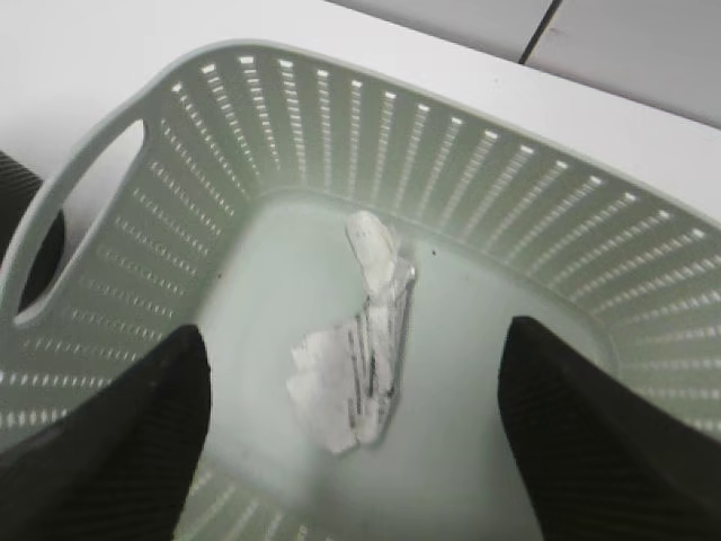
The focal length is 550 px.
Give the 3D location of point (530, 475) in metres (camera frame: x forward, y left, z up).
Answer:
(0.107, -0.032, -0.043)

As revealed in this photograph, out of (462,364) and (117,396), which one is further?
(462,364)

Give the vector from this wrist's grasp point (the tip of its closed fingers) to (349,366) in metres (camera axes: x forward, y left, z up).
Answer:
(0.101, 0.004, -0.022)

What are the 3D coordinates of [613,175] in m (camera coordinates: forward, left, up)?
(0.160, -0.072, 0.022)

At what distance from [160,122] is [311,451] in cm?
13.6

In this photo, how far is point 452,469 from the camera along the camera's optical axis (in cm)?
22.1

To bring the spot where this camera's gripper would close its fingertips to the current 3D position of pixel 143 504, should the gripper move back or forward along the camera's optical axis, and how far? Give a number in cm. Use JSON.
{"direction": "back", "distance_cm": 3.4}

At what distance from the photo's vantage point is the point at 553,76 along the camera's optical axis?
27.3 cm

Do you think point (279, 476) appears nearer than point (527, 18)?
Yes

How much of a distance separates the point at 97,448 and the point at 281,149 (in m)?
0.162

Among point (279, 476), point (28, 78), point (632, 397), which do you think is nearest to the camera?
point (632, 397)

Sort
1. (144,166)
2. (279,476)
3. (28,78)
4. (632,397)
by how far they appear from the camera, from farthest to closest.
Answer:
(28,78) > (279,476) > (144,166) > (632,397)

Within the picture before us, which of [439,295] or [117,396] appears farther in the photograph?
[439,295]

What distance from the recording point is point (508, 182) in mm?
188

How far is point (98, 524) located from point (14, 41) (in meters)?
0.261

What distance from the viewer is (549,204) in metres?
0.188

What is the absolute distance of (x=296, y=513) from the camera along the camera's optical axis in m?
0.213

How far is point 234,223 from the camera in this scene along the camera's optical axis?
0.792 ft

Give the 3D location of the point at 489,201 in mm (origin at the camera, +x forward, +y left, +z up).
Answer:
(202, -46, 18)

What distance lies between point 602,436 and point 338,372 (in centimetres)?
15.2

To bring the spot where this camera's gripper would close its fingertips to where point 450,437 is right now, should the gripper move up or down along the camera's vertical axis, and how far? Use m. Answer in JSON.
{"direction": "down", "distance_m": 0.050}

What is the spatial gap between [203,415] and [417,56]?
0.697 feet

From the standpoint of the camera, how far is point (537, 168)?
17.4 centimetres

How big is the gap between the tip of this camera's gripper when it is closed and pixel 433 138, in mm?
92

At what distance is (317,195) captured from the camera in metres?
0.243

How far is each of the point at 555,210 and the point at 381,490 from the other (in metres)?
0.127

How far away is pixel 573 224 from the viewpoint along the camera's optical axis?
7.53 inches
